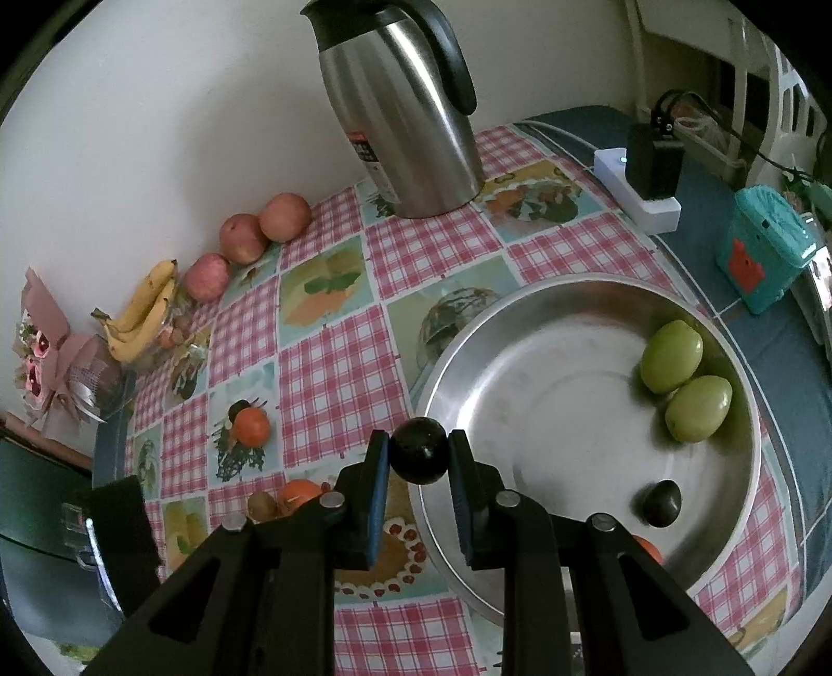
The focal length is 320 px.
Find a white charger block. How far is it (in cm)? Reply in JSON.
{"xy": [659, 214], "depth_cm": 20.1}
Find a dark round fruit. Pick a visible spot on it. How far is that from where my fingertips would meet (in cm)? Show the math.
Where the fingertips would meet: at (417, 445), depth ~ 12.9 cm
Dark round fruit: at (420, 450), depth ~ 11.0 cm
Ahead = object depth - fingertip depth = 11.0 - 12.9 = -1.9 cm
Right of the fingertips ~ 0.1 cm
Down from the fingertips ~ -0.3 cm
Distance = sqrt(ahead**2 + right**2 + down**2) = sqrt((-1.9)**2 + 0.1**2 + (-0.3)**2) = 1.9 cm
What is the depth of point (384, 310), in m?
0.29
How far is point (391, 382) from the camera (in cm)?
25.0
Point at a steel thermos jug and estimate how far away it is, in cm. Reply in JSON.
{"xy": [406, 120], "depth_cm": 22.9}
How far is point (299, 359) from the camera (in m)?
0.30
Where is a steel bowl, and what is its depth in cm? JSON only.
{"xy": [525, 312], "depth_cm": 20.9}
